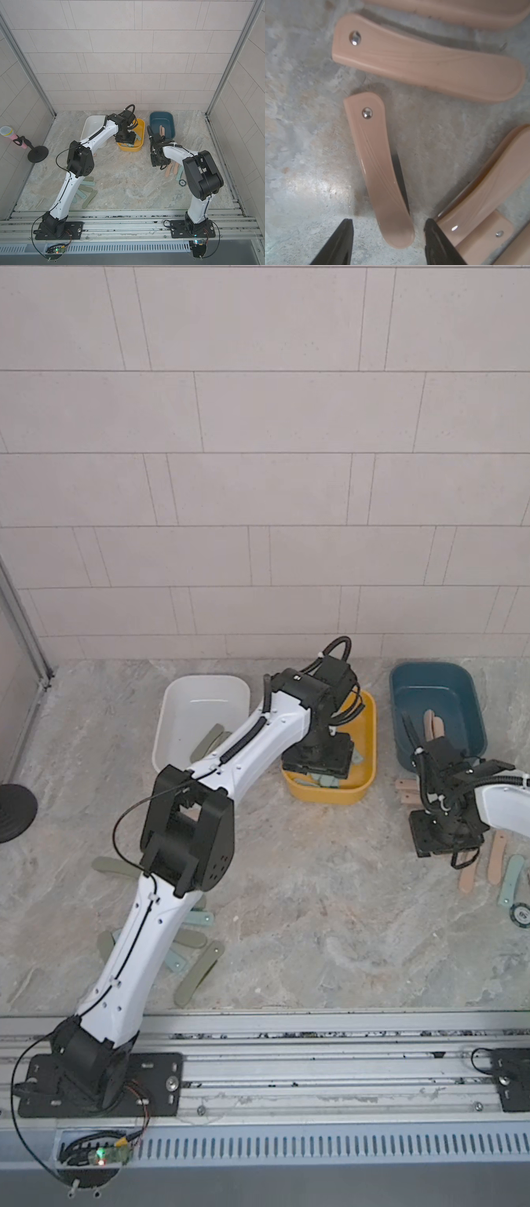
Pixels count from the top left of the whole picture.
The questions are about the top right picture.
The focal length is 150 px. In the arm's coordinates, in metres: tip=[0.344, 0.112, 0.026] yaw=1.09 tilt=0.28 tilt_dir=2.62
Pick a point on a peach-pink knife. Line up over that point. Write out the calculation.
Peach-pink knife: pixel (376, 160)
Spot straight below the gripper: (388, 221)
Offset right in the image ≈ -0.008 m
Offset up in the image ≈ 0.039 m
Image right, in the arm's axes = (cos(yaw), sin(yaw)) = (cos(1.09), sin(1.09)) = (0.462, 0.887)
Image up, in the arm's axes = (-sin(yaw), cos(yaw)) = (-0.887, 0.462)
Move = offset right × image right + offset up × image up = -0.008 × (0.462, 0.887) + 0.039 × (-0.887, 0.462) = (-0.038, 0.011) m
Target = tip + move = (0.344, 0.112) + (-0.038, 0.011) = (0.306, 0.123) m
Distance to move = √((-0.038)² + 0.011²) = 0.040 m
Lined up already (within 0.02 m)? 0.040 ≥ 0.02, so no
